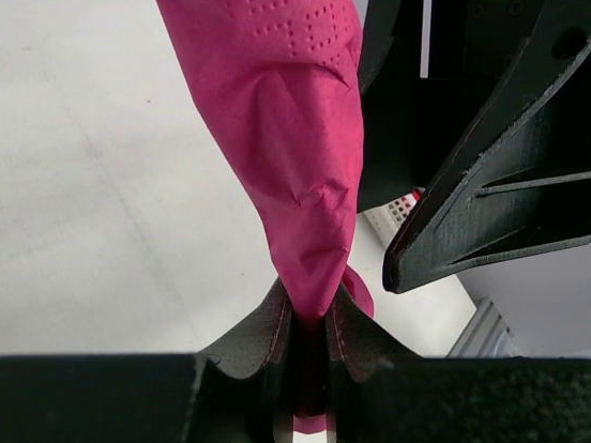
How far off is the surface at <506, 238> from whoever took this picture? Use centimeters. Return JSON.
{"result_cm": 13.7}
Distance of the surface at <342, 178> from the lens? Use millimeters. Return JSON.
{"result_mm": 90}
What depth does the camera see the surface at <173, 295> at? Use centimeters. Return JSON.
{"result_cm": 40.8}
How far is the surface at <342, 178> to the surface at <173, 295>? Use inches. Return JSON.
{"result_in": 13.9}
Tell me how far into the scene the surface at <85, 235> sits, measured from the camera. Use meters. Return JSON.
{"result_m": 0.382}
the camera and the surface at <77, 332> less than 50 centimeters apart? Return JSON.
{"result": true}
